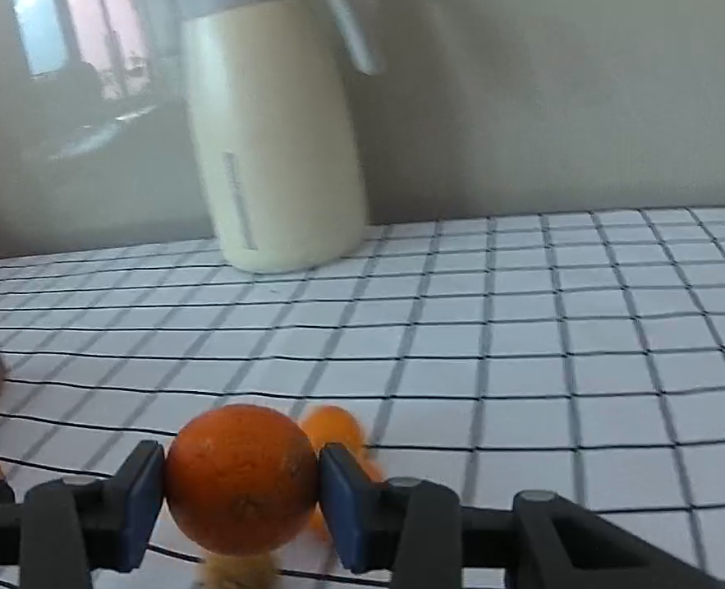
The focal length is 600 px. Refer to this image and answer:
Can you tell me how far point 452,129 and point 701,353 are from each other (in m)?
0.33

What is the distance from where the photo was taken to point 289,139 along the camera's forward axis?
45.7 centimetres

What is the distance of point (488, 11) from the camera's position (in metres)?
0.50

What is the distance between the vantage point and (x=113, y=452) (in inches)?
11.73

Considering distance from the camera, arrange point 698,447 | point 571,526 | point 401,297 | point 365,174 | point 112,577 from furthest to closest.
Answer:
1. point 365,174
2. point 401,297
3. point 698,447
4. point 112,577
5. point 571,526

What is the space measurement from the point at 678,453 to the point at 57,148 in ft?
2.28

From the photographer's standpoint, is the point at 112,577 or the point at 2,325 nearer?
the point at 112,577

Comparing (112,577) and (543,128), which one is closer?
(112,577)

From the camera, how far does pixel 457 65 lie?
0.53m

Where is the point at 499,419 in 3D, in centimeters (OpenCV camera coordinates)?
(6.7, 5.9, 28.7)

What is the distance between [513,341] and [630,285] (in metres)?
0.11

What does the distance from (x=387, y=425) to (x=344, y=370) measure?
0.06 meters

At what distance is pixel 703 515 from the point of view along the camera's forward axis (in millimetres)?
204

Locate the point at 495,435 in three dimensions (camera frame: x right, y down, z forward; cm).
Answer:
(6.3, 6.4, 27.5)

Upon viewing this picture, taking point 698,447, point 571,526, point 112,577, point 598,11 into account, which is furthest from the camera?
point 598,11

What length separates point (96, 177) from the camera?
659mm

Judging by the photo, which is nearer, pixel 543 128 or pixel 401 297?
pixel 401 297

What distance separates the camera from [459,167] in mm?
566

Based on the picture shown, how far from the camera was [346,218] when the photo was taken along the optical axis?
0.50 m

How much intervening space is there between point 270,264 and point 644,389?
30.8 cm

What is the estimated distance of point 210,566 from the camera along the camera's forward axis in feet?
0.64

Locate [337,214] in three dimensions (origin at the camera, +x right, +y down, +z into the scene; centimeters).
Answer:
(-1.9, -6.4, 49.3)

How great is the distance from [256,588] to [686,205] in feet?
1.71
